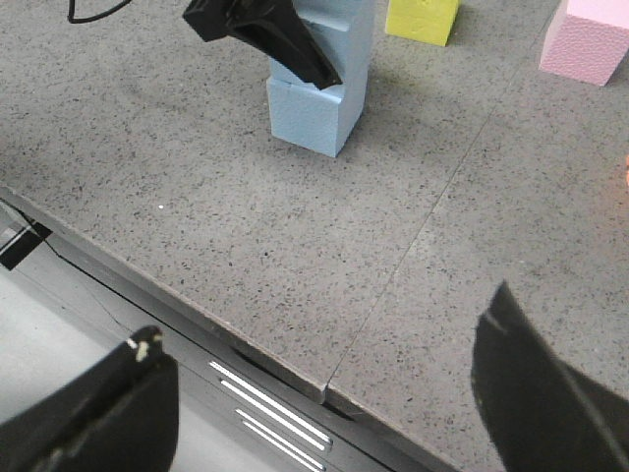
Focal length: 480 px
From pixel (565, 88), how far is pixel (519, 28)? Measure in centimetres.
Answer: 9.1 cm
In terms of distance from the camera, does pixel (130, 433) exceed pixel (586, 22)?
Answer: No
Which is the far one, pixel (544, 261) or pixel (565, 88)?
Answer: Pixel (565, 88)
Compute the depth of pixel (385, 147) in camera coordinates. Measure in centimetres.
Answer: 40.8 cm
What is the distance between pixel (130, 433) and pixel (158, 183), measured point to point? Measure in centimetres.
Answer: 31.3 cm
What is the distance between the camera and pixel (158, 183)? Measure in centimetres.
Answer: 38.4 cm
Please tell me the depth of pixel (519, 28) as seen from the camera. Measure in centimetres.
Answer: 49.6 cm
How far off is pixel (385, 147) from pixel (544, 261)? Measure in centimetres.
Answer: 15.1 cm
